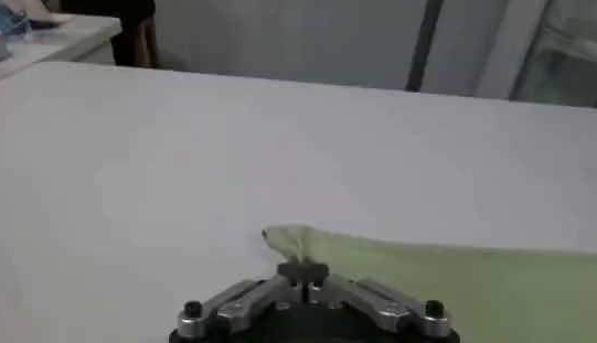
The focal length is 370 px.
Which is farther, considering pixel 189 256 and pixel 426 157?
pixel 426 157

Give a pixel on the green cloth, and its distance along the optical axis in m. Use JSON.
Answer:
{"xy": [290, 242], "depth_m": 0.245}

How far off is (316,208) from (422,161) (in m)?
0.131

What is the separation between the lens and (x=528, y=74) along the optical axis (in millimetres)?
1349

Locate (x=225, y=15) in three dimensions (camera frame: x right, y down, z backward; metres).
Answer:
(-0.328, -0.693, -1.623)

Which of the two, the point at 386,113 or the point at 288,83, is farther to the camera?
the point at 288,83

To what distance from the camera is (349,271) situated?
0.229 metres

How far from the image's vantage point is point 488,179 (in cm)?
33.5

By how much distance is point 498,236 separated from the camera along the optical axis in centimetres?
27.3

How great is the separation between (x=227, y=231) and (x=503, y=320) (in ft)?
0.579

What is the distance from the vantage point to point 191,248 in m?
0.235

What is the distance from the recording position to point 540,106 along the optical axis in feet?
1.598

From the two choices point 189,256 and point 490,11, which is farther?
point 490,11

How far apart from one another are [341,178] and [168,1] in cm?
161.2

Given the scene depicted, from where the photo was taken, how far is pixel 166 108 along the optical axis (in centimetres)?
40.0

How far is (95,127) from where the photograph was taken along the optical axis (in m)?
0.354

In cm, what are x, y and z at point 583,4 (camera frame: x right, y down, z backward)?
(83.2, -48.8, -112.1)

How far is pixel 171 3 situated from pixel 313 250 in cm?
168.2
